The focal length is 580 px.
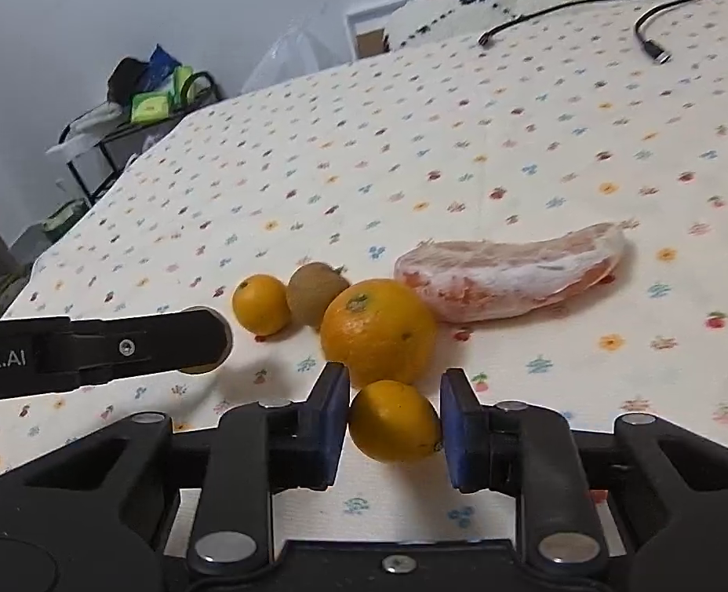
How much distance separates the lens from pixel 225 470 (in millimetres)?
77

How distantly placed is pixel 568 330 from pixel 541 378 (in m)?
0.022

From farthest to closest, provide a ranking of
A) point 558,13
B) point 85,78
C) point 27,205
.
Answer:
point 27,205 → point 85,78 → point 558,13

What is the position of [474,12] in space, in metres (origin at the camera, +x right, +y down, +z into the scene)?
(0.149, -0.388, 0.731)

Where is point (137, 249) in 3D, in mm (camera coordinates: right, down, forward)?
(-146, -28, 359)

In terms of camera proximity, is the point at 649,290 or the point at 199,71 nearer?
the point at 649,290

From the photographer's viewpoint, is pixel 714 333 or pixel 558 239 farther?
pixel 558 239

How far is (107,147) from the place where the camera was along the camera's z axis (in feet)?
6.549

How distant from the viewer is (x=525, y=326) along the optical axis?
0.655 ft

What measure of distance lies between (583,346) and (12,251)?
9.675 ft

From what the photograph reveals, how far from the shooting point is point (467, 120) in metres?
0.332

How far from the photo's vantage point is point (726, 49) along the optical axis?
29.7 centimetres

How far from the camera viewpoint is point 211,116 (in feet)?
1.726

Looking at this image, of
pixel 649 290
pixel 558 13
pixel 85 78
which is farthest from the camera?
pixel 85 78

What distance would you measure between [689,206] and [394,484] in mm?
159

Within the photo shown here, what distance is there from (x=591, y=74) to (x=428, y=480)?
278 mm

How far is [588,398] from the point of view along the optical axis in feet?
0.549

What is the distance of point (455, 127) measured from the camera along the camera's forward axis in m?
0.331

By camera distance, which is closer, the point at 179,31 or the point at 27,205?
the point at 179,31

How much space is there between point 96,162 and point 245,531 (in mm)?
2294

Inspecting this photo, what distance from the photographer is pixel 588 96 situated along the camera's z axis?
1.016 ft

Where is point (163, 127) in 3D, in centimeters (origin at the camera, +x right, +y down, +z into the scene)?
(-65.3, -52.8, 176.0)

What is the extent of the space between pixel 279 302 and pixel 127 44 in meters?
1.957
